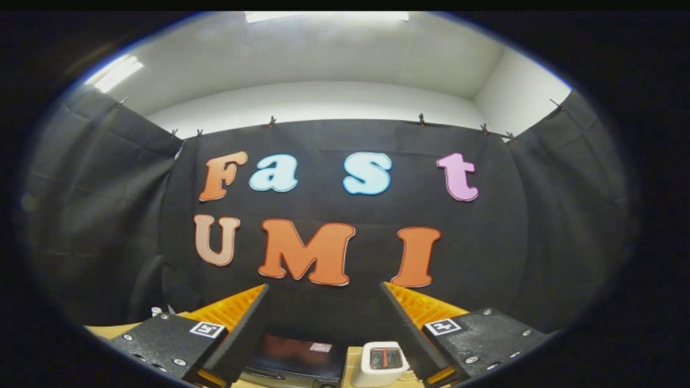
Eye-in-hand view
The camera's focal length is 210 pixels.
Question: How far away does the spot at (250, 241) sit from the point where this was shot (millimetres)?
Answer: I'd estimate 763 millimetres.

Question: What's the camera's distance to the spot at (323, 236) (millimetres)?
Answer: Maybe 755 millimetres.

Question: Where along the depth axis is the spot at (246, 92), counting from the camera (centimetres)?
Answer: Roughly 177.4 centimetres.

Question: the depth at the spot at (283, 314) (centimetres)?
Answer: About 65.5 centimetres from the camera.

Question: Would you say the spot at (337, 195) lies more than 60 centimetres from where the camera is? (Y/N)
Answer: Y

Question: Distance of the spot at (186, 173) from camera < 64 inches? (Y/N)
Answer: Y

